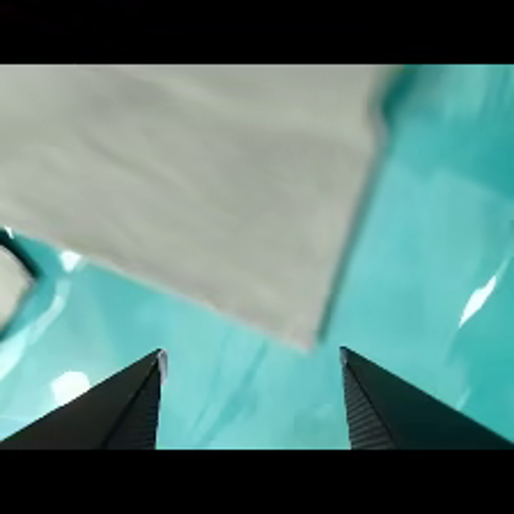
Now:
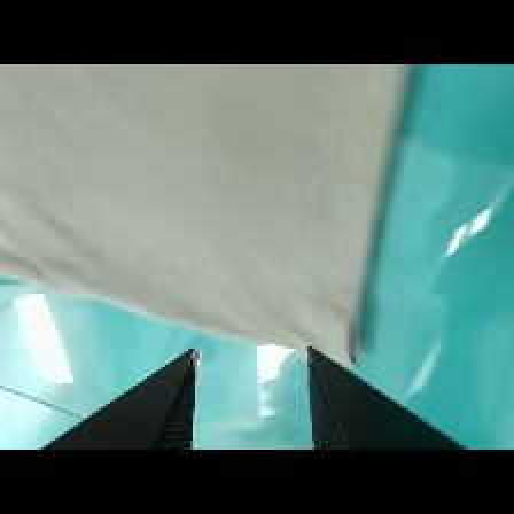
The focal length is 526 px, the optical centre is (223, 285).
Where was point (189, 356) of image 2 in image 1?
on the gripper
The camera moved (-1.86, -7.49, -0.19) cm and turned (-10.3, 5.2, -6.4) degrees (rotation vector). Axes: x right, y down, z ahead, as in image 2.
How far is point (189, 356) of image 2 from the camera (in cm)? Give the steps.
In image 1: it moves with the camera, so can't triangulate
Depth ≈ 16.0 cm
